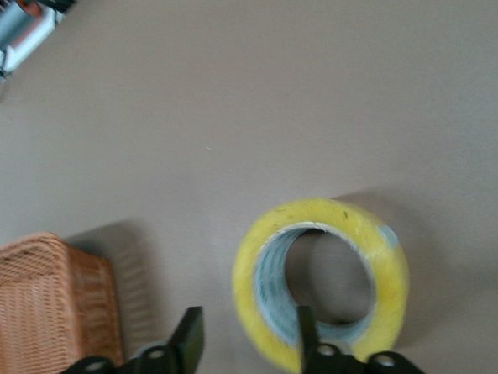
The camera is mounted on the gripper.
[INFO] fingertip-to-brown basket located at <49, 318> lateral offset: 25.0 centimetres to the left
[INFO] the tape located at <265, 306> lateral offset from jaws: 0.8 centimetres to the right
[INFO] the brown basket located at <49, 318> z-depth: 38.2 centimetres
